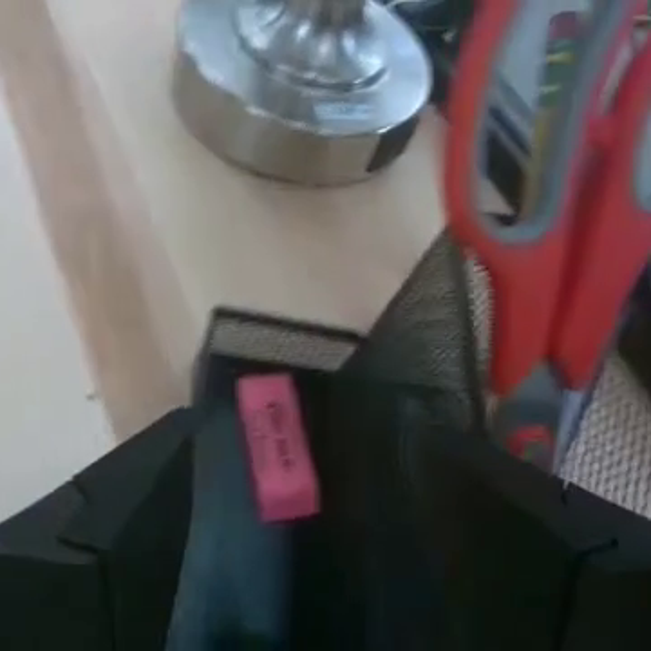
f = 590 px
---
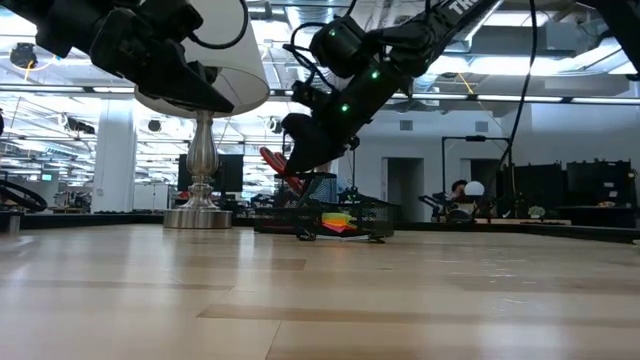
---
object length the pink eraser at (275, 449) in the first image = 4.9cm
